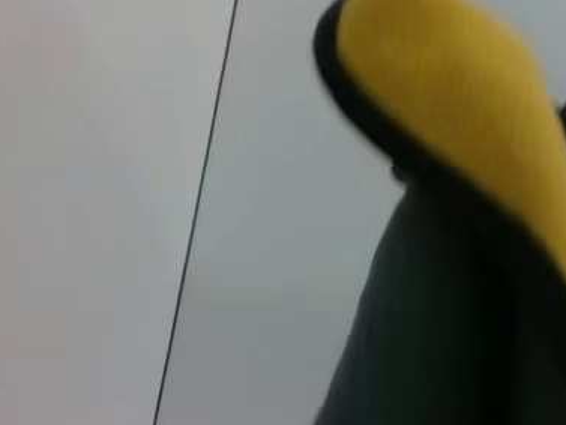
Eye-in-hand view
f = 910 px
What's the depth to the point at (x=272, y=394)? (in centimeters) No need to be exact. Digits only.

83

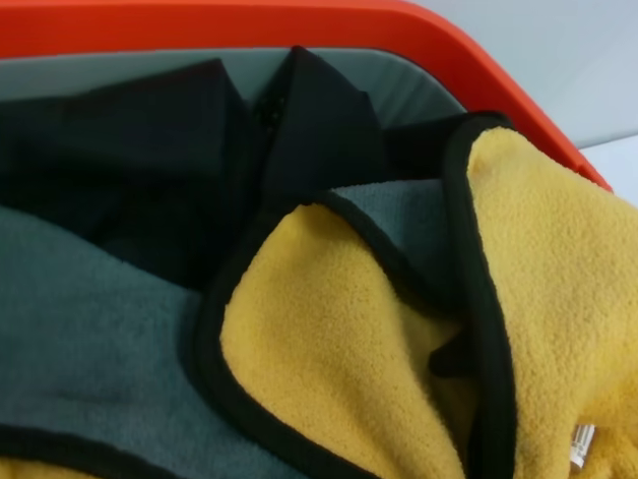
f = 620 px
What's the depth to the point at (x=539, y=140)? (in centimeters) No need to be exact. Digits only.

30

